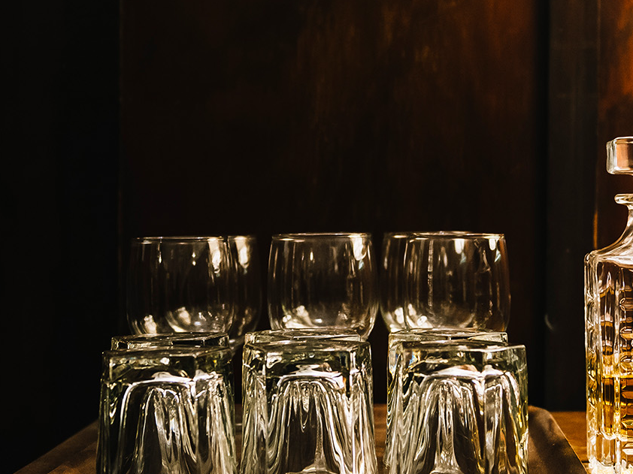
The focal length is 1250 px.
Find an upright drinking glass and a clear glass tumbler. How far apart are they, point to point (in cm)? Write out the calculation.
Upright drinking glass: at (181, 285), depth ≈ 89.8 cm
Clear glass tumbler: at (307, 416), depth ≈ 78.8 cm
Gap in the image plane ≈ 12.2 cm
Depth gap = 89.8 − 78.8 = 11.0 cm
Total distance = √(gap in the image plane² + depth gap²) = √(12.2² + 11.0²) = 16.4 cm
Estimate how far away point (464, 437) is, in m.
0.782
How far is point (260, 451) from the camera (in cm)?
78.9
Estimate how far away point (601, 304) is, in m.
0.843
